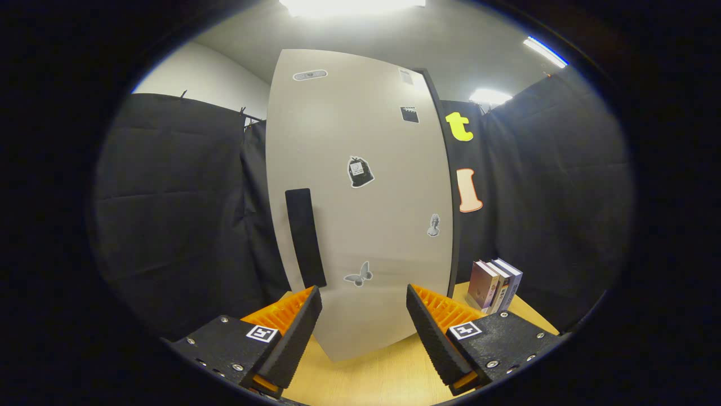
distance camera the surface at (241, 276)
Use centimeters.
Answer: That's 83.5 centimeters.
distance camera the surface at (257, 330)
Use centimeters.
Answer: That's 6.2 centimeters.
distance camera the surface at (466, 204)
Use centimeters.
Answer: That's 98.5 centimeters.
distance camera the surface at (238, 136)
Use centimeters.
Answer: That's 93.6 centimeters.
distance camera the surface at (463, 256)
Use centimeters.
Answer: That's 98.5 centimeters.
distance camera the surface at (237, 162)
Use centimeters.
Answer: That's 94.3 centimeters.
